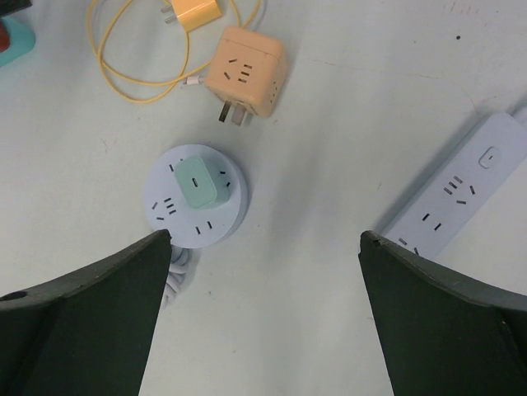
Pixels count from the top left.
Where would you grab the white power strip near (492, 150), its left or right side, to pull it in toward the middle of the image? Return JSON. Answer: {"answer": "left"}
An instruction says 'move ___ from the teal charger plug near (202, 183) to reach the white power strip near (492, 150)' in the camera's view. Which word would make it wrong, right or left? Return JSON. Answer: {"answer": "left"}
